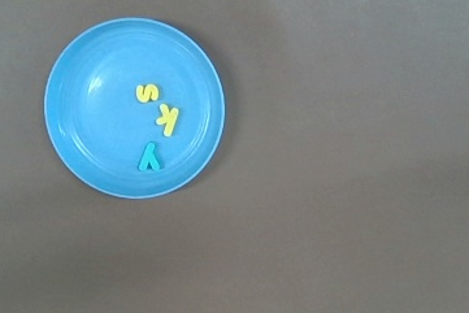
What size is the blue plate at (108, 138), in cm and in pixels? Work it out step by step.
Physical span ≈ 19.8 cm
Edges: (135, 18), (135, 198)
Span in pixels = 198 - 18 = 180 px
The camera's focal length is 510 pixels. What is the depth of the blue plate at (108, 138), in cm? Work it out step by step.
Distance = focal length * physical span / span in pixels = 510 * 19.8 / 180 = 56.1 cm
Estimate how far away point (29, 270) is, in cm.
60.5
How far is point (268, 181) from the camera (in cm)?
58.3
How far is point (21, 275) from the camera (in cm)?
60.6
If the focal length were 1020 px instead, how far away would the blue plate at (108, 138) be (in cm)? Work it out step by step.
Distance = focal length * physical span / span in pixels = 1020 * 19.8 / 180 = 112.2 cm
